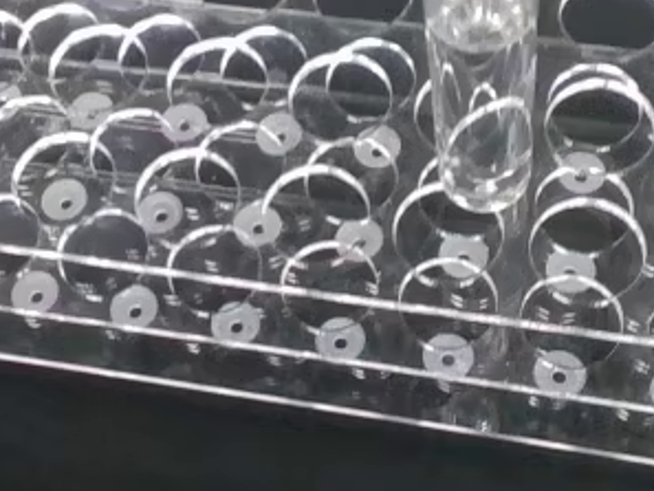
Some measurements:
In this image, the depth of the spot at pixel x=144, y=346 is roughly 12 inches.
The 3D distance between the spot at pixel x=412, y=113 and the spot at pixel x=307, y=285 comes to 2 inches.
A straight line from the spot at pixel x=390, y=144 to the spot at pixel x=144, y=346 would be 3 inches long.
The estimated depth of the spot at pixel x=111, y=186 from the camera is 12 inches.
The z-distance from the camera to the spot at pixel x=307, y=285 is 12 inches.
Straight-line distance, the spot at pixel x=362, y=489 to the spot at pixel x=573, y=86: 4 inches.
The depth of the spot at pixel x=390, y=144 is 12 inches.
